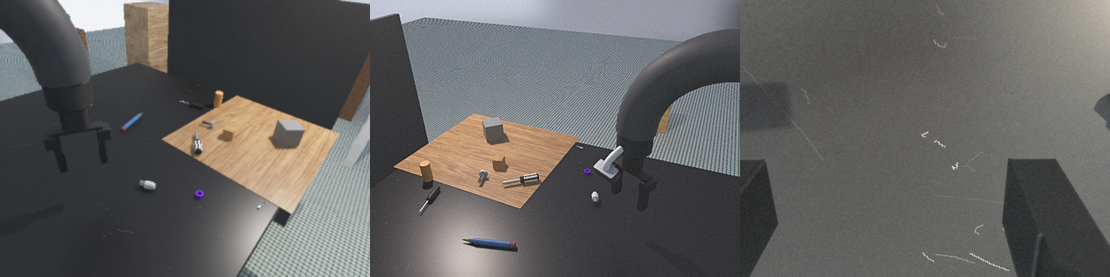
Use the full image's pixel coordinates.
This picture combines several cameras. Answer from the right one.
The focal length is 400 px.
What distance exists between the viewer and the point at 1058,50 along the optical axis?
0.18 m

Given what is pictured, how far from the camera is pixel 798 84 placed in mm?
185

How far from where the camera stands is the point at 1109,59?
0.585 ft

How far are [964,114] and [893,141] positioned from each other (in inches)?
1.47

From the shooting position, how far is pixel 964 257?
0.23 meters

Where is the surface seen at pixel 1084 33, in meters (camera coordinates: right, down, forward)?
(0.071, -0.046, 0.173)

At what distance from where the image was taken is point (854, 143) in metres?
0.20

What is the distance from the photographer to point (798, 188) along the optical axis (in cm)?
21.0

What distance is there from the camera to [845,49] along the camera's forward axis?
17.7cm

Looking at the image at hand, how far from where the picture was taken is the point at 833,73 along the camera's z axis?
0.598 ft

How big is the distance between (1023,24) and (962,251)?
0.13 metres

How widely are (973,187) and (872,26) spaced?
9.6cm

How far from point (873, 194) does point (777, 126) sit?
0.196 feet

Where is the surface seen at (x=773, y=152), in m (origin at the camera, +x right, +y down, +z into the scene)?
(-0.076, 0.007, 0.200)

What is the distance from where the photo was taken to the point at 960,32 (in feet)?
0.57

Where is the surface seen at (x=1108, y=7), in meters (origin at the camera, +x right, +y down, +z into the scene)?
(0.079, -0.056, 0.168)
